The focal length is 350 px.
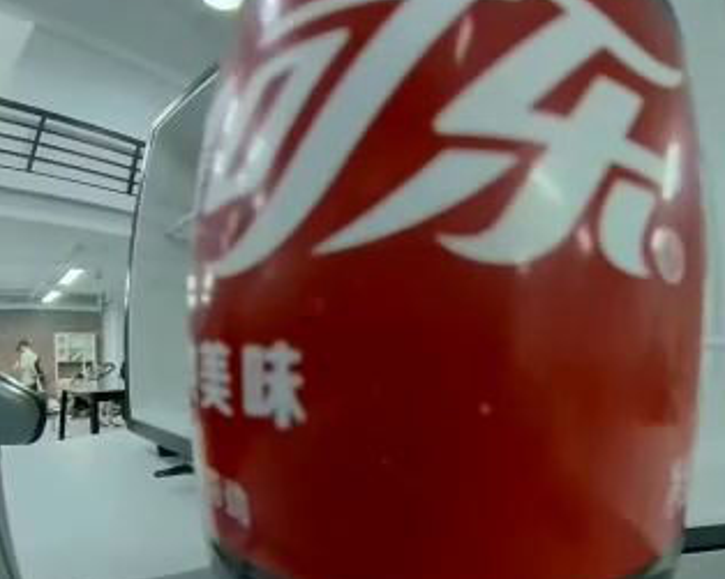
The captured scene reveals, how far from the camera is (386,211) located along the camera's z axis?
0.057 meters

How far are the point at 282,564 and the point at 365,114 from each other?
87 mm

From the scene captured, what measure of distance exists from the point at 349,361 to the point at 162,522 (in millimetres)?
299

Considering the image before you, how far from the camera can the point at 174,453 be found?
1.388 feet

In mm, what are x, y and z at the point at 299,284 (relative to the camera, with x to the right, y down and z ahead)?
(-11, -1, 61)

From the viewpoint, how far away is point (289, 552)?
0.058m

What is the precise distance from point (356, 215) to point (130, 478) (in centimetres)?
44.5

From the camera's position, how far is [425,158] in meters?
0.057

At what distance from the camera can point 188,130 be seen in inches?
20.43

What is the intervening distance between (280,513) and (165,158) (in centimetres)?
60.7

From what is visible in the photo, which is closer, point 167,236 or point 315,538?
point 315,538

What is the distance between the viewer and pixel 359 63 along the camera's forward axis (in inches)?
2.45

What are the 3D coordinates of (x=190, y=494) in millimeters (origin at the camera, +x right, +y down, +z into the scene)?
(-174, 183, 291)

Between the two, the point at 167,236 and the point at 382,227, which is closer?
the point at 382,227

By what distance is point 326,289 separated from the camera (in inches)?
2.30

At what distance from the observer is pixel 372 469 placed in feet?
0.171

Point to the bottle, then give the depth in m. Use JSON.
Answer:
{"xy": [453, 238], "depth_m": 0.053}
